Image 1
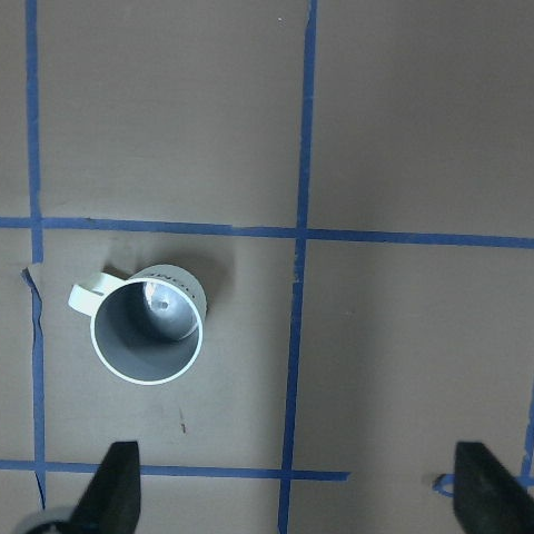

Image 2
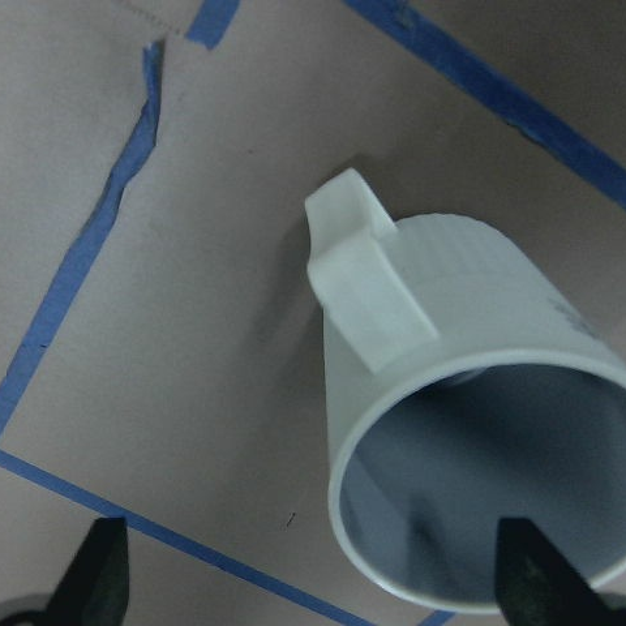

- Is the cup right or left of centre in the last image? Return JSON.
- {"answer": "right"}
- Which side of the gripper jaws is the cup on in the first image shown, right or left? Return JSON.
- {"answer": "left"}
